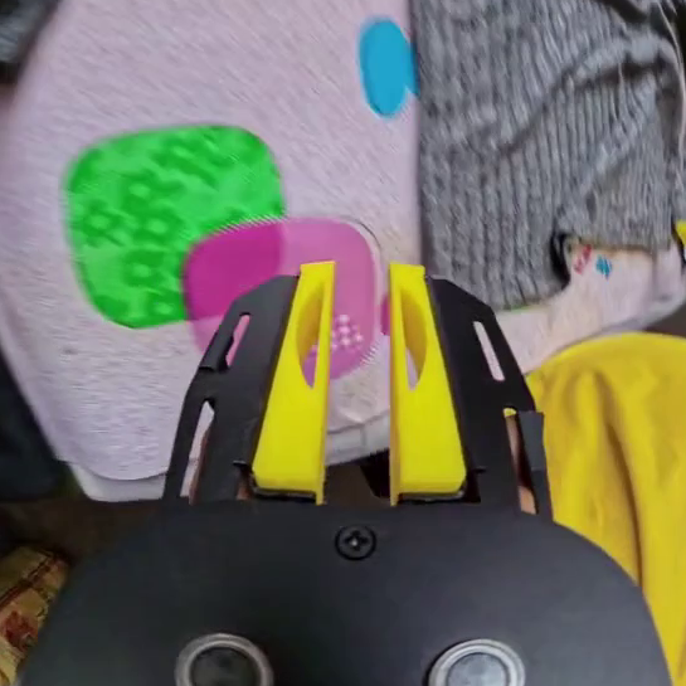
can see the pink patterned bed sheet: 1
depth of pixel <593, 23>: 9 in
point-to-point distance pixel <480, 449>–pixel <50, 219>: 11 in
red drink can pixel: red drink can not found
